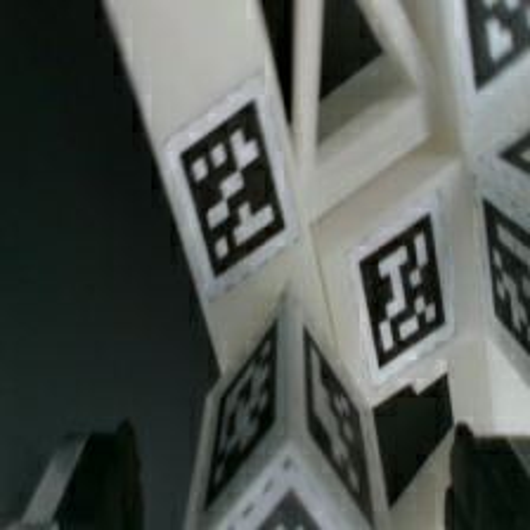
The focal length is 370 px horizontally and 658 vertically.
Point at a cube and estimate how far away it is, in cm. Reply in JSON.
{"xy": [285, 438], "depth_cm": 6.6}
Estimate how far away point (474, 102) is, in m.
0.094
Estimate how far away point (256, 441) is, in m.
0.072
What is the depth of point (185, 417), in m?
0.208
